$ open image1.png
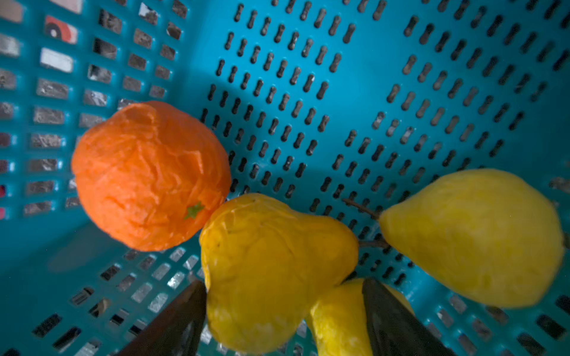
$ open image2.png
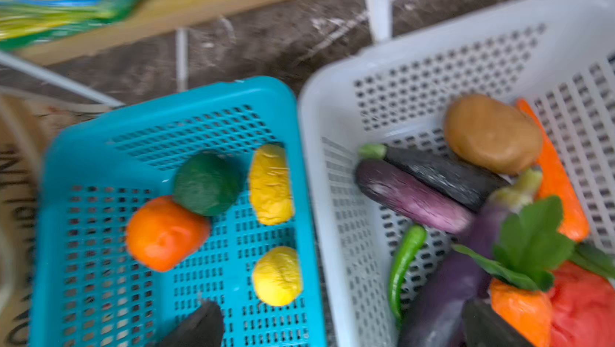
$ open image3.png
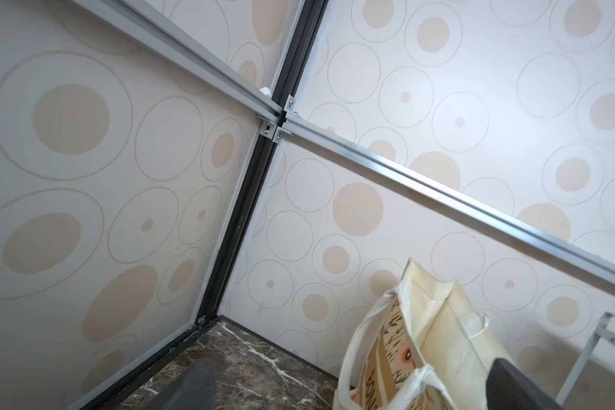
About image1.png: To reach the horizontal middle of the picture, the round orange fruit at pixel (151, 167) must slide right.
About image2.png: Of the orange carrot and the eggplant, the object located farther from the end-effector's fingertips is the orange carrot.
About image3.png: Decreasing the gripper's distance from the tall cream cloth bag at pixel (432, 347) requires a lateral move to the right.
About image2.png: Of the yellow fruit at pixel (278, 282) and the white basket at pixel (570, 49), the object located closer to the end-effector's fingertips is the yellow fruit.
